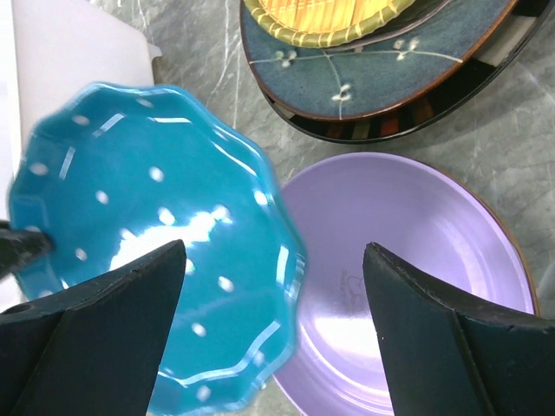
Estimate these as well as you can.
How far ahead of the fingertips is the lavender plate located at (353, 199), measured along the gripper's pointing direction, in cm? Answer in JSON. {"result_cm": 8.5}
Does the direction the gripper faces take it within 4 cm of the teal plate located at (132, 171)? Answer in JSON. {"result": false}
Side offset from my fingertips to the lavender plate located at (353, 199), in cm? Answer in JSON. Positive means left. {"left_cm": -5.6}
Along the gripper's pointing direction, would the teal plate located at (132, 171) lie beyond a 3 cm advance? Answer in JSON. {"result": true}
